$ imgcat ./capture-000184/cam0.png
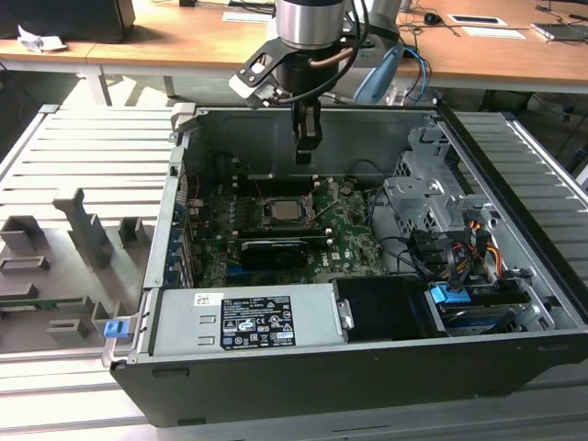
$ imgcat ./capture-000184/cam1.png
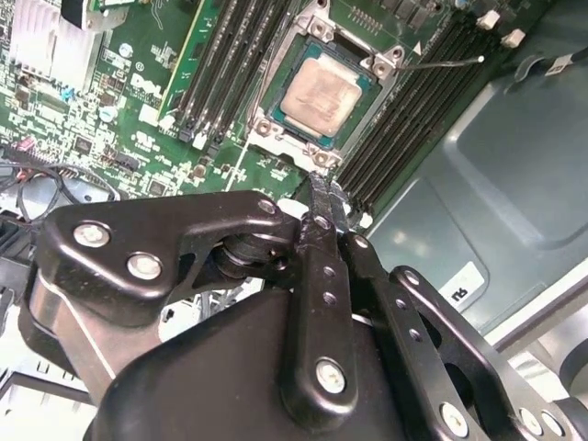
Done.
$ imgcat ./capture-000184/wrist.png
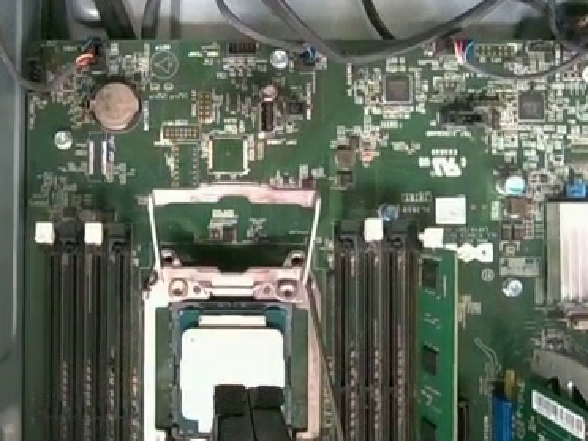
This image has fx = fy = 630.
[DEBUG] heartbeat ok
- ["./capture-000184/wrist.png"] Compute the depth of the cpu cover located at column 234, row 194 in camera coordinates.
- It's about 0.272 metres away.
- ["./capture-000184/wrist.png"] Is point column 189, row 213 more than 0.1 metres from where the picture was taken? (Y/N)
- Y
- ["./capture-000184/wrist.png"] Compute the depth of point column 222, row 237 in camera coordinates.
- Point column 222, row 237 sits about 0.272 metres away.
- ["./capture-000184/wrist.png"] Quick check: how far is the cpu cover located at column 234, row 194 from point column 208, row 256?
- Just about 0.029 metres.
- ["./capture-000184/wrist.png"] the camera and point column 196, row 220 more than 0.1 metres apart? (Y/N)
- Y
